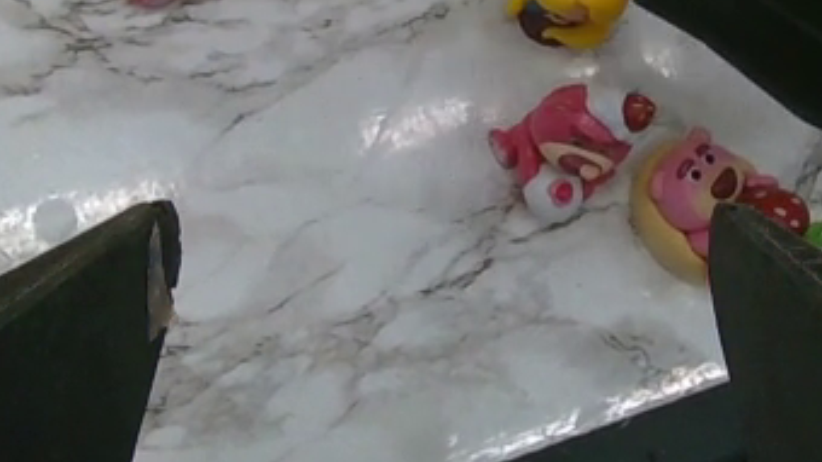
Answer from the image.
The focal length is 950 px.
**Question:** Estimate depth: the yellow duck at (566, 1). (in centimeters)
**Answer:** 34 cm

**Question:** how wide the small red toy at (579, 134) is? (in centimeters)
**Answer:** 4 cm

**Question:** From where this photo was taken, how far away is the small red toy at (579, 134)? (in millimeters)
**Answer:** 329 mm

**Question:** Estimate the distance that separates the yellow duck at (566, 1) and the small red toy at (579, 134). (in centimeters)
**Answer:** 5 cm

